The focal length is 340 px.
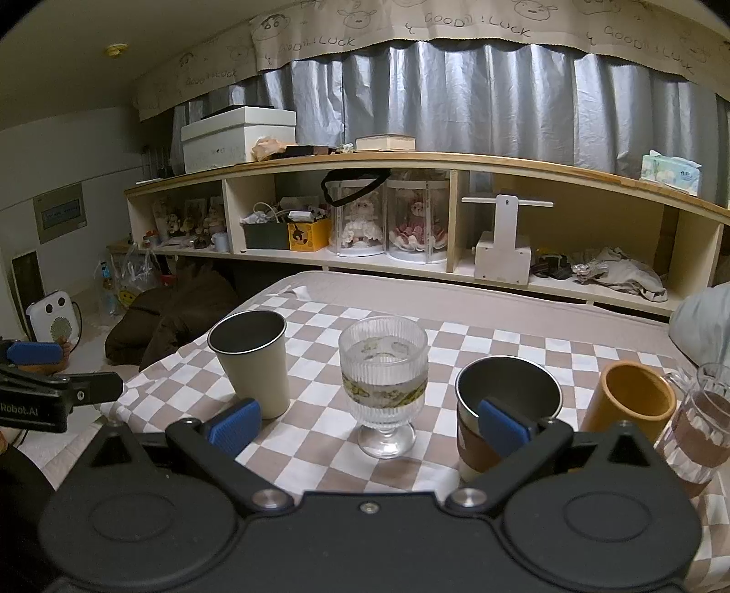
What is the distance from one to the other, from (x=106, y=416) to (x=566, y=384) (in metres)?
0.66

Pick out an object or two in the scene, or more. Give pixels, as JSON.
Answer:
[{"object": "sleeved metal cup", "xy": [473, 441]}, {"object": "orange cup", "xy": [632, 406]}, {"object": "glass mug", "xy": [698, 424]}, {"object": "ribbed glass goblet", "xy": [383, 388]}]

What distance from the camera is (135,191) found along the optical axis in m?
1.14

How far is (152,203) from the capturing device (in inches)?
51.00

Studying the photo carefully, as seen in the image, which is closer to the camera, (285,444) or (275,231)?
(285,444)

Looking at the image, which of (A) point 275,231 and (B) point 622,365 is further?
(A) point 275,231

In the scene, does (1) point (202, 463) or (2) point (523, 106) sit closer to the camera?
(1) point (202, 463)

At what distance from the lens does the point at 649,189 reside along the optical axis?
523 mm

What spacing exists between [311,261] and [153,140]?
2.11 metres

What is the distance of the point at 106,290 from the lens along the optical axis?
1.18 metres

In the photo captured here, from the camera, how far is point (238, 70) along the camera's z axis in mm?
1043

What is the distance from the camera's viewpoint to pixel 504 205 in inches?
26.67

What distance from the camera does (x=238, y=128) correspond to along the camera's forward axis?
83.5 cm

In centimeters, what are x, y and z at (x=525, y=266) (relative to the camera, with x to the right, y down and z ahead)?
(34.8, -11.3, 71.7)

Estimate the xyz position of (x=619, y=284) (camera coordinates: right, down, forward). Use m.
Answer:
(0.620, -0.080, 0.689)

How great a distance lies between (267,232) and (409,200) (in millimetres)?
465

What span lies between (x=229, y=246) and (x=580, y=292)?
3.440 feet

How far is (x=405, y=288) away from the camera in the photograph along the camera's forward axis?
78.3cm
